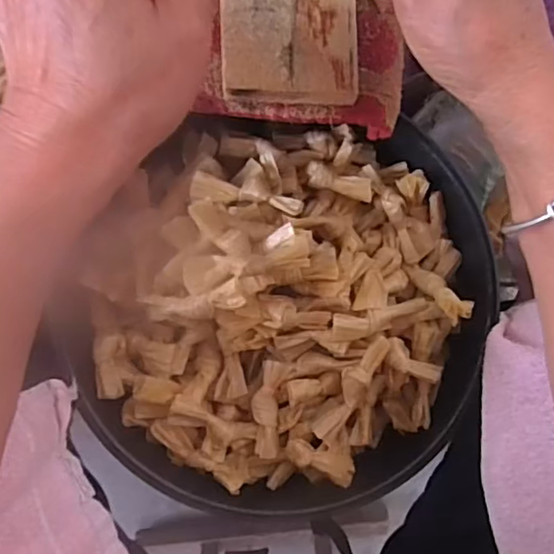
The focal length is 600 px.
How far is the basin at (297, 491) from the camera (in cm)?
42.4
